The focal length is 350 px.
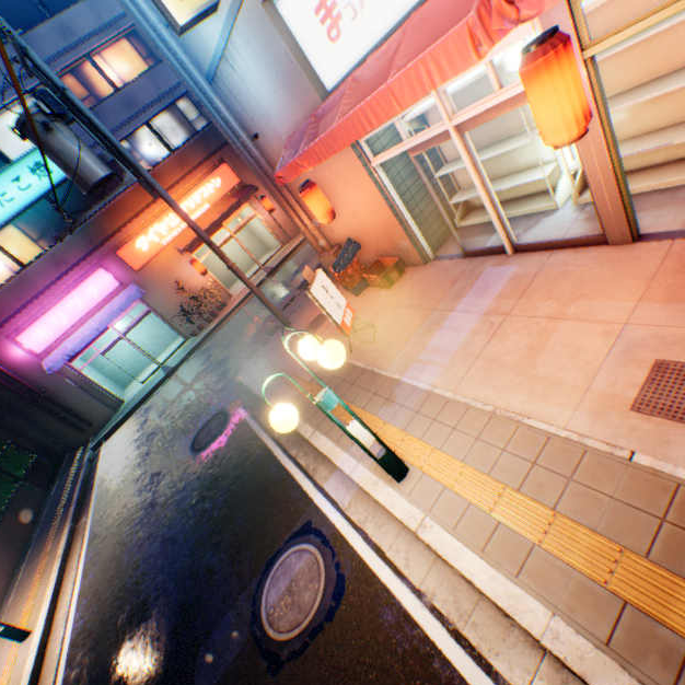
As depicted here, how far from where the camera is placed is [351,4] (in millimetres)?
4847

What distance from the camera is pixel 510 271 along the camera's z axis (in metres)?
5.92

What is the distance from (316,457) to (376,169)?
18.3 ft

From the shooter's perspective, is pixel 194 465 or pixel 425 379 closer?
pixel 425 379

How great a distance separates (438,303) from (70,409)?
17230 millimetres

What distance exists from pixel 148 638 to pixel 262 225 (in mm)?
19191

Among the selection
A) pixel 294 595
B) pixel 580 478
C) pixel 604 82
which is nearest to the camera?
pixel 580 478

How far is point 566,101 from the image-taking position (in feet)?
10.8

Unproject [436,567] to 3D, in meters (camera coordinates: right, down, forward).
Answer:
(0.96, 2.32, 3.61)

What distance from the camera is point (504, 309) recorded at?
5369 mm

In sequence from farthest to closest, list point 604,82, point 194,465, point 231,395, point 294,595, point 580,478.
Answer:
point 231,395 > point 194,465 > point 604,82 > point 294,595 > point 580,478

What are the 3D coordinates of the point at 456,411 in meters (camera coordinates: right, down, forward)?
(1.49, 0.91, 4.57)

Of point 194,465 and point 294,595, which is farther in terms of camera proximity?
point 194,465

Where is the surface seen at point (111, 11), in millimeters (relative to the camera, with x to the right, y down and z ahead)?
(-9903, -14170, 14967)

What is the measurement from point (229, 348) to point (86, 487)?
6862 mm

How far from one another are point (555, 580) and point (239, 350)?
11.5 meters

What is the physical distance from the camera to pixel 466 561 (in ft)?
10.8

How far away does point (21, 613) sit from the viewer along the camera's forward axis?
8.27 m

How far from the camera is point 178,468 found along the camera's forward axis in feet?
29.5

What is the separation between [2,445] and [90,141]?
37430 millimetres

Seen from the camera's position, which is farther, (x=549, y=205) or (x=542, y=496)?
(x=549, y=205)

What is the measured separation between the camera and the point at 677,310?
12.2ft

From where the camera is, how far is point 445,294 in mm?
6639
